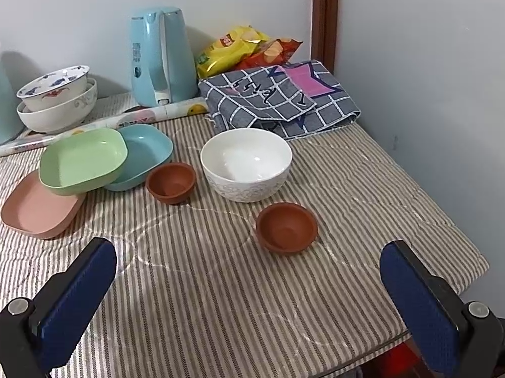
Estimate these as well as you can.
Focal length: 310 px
> Would the jug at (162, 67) be cut away before the middle if you cropped the photo bit by bit from its right side?
No.
> Which side of the jug do I nudge, left or right, so it ends up farther from the middle of the image?
Right.
